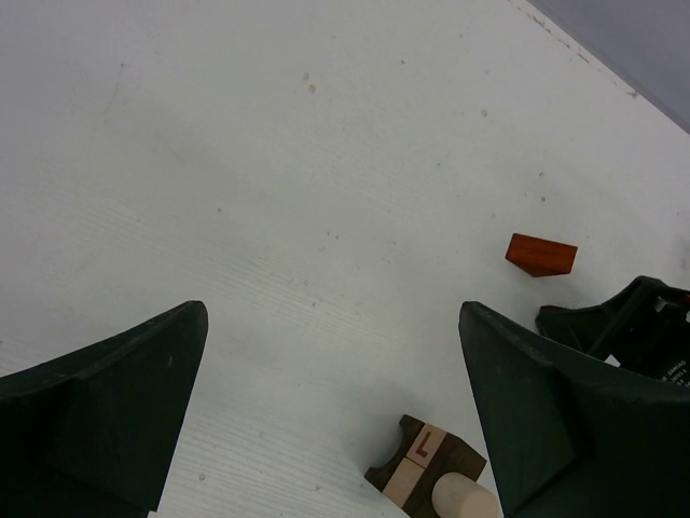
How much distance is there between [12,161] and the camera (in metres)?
0.27

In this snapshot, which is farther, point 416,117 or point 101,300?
point 416,117

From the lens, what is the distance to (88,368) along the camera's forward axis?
0.286 feet

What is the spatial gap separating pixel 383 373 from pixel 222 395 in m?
0.13

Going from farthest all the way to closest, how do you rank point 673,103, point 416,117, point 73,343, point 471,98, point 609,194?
point 673,103, point 609,194, point 471,98, point 416,117, point 73,343

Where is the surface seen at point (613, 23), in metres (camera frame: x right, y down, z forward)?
(0.308, -0.281, 0.488)

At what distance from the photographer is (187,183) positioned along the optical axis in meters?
0.31

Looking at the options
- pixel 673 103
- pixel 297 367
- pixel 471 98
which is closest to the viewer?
pixel 297 367

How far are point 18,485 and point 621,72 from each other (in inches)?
26.45

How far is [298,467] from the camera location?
0.31 metres

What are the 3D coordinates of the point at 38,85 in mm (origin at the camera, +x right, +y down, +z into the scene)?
(-213, -120, 282)

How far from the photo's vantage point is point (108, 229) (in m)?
0.29

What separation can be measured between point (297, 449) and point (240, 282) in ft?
0.43

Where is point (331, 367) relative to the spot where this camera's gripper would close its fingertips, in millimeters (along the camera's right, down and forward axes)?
(-8, 59, 185)

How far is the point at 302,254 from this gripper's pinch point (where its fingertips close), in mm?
193

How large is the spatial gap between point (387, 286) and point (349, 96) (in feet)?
0.56

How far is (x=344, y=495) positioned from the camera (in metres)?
0.32

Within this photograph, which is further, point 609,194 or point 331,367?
point 609,194

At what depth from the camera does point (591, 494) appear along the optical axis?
2.85 inches

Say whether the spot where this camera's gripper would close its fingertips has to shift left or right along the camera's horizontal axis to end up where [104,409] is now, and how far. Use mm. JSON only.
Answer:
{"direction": "left", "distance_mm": 45}

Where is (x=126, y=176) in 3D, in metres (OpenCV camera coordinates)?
(-0.159, -0.061, 0.295)

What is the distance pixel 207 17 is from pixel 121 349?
12.73 inches

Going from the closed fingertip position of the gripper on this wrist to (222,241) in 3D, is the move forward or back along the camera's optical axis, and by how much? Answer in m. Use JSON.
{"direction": "forward", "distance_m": 0.166}

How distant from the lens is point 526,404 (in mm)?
95

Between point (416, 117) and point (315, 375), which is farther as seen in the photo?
point (416, 117)

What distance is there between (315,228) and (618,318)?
251 mm

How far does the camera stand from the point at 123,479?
3.81 inches
